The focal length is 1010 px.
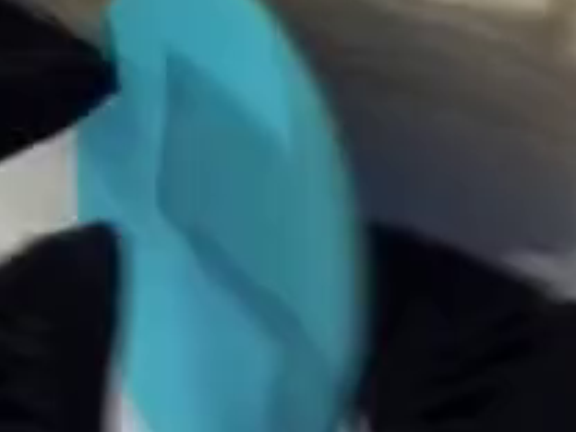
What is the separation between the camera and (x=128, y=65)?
21.8 centimetres

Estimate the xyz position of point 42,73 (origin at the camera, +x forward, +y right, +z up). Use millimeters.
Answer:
(210, -52, 30)

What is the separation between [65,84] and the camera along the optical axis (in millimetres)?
215

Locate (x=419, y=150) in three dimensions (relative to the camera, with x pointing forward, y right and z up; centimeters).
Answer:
(21.2, 2.7, 1.4)

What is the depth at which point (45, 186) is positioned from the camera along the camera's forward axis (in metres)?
0.274

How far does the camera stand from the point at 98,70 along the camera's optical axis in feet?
0.721

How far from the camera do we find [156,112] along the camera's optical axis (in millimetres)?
206

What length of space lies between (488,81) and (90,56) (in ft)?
0.280

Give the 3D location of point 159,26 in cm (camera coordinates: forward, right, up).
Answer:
(20.0, -2.6, 3.8)

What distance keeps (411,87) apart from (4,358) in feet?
0.326

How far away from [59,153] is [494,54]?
123mm

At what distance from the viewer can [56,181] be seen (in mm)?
271

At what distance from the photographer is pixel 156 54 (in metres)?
0.203

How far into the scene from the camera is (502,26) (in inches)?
7.43

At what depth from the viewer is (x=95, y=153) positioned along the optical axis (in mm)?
239
